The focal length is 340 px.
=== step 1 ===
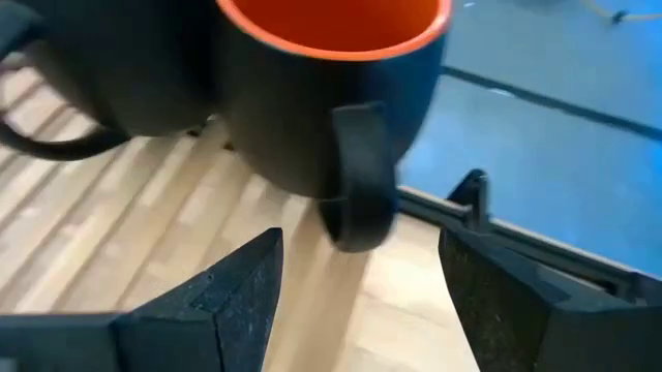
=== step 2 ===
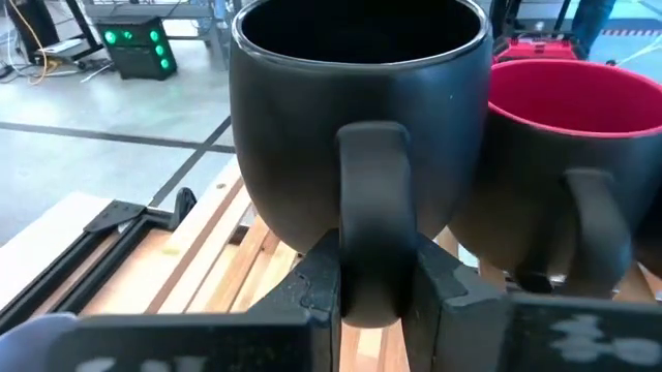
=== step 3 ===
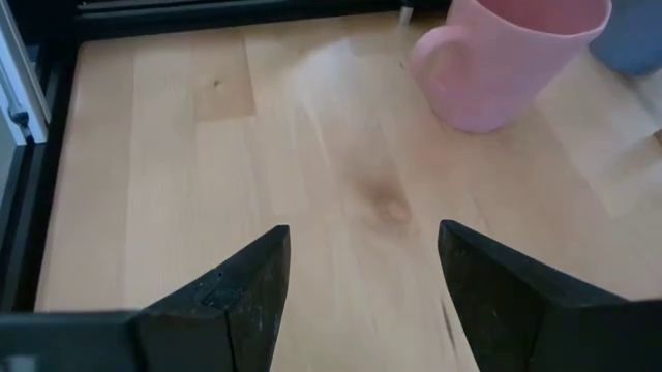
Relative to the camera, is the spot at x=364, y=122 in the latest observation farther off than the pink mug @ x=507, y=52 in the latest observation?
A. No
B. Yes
B.
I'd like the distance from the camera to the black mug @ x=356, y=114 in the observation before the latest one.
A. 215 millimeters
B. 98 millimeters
B.
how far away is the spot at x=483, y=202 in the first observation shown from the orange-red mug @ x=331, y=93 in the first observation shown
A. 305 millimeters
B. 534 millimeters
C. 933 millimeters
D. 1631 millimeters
A.
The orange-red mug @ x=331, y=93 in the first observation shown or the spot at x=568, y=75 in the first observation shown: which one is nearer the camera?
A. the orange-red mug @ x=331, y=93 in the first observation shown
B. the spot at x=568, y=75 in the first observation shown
A.
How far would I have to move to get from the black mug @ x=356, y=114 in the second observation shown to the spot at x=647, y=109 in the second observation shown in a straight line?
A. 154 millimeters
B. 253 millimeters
A.
